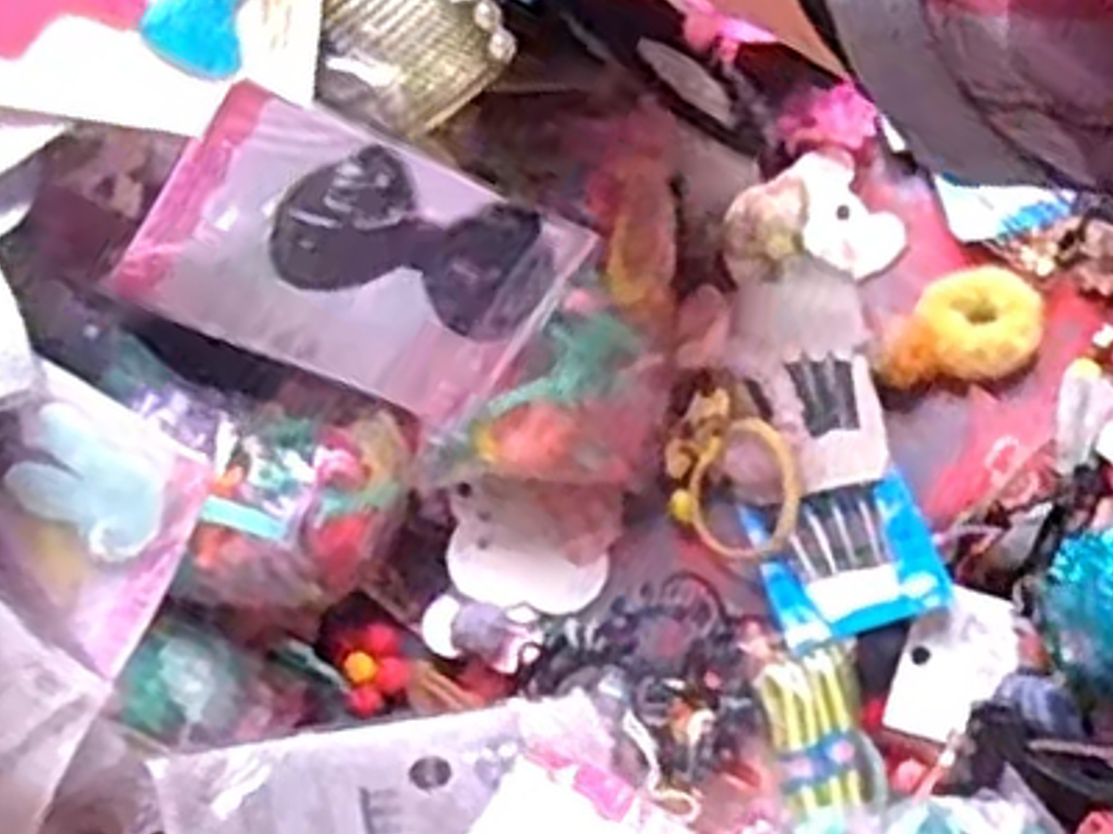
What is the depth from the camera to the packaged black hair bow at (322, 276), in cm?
53.1
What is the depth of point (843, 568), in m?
0.610
